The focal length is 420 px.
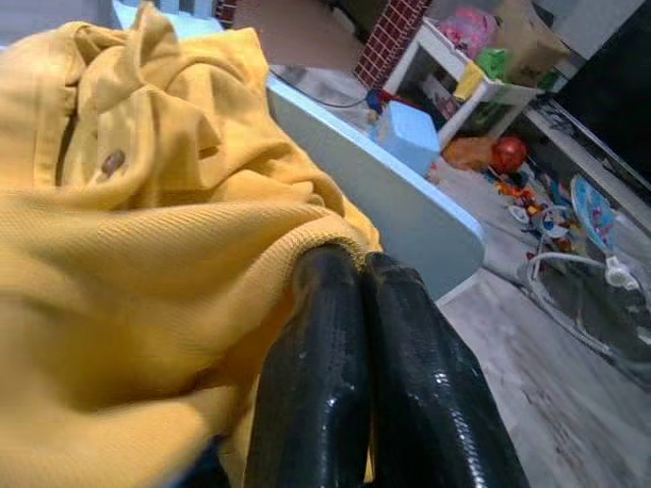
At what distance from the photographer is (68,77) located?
0.705 feet

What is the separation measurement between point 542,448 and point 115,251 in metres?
1.276

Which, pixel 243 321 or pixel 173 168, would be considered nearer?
pixel 243 321

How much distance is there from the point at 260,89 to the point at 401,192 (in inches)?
6.36

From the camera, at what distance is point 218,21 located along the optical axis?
1.155m

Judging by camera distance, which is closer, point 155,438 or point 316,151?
point 155,438

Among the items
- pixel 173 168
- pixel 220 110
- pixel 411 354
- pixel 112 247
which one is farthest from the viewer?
pixel 220 110

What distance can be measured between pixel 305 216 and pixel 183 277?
35mm

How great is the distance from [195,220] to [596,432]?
1.482 metres

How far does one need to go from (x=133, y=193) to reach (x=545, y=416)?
1.326 m

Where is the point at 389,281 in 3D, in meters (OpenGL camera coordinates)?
(0.011, -0.007, -0.078)

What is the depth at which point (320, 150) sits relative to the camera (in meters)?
0.404

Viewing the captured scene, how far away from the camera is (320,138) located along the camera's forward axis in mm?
400

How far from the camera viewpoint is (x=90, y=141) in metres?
0.181

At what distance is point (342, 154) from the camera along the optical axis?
401 millimetres

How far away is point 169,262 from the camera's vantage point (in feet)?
0.336

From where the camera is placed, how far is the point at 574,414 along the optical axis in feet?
3.994

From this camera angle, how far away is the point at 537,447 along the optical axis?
1.078 m

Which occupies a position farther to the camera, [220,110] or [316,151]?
[316,151]

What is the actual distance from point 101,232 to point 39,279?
20 mm

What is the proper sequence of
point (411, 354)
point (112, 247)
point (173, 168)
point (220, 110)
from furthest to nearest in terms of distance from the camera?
point (220, 110), point (173, 168), point (112, 247), point (411, 354)

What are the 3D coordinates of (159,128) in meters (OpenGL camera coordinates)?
(-0.065, 0.044, -0.157)

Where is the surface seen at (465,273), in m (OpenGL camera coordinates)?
(0.139, -0.031, -0.423)
